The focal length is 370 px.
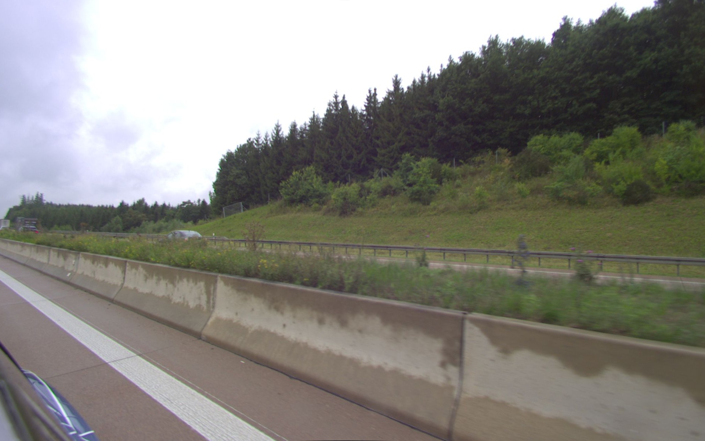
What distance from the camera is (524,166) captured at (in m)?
34.6

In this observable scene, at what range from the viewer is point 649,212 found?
23.5 metres

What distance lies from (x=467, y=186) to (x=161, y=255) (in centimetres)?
3251

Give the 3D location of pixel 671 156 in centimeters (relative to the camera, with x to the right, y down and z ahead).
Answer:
(2230, -421, 2519)

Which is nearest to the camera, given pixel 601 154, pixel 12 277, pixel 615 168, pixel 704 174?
pixel 12 277

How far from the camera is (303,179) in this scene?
167 feet

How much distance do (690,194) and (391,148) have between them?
33.4m

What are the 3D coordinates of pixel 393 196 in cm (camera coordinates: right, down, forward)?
(540, -258, 4263)

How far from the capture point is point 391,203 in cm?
4037

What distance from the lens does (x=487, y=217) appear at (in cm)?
3005

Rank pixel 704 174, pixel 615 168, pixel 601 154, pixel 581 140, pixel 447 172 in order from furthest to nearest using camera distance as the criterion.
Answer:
pixel 447 172
pixel 581 140
pixel 601 154
pixel 615 168
pixel 704 174

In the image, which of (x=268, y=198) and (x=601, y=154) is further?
(x=268, y=198)

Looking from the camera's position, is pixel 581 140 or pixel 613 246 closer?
pixel 613 246

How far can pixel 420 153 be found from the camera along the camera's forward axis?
162ft

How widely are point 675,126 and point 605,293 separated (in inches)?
1843

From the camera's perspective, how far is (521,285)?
3387 millimetres

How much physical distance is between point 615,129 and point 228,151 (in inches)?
2348

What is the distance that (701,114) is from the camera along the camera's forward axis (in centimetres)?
3625

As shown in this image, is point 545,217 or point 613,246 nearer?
point 613,246

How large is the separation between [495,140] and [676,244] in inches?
1118

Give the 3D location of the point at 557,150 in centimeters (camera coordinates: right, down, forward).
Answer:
(1998, -631, 3476)

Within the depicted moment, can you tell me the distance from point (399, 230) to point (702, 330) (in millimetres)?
31750

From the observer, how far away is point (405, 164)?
144 feet
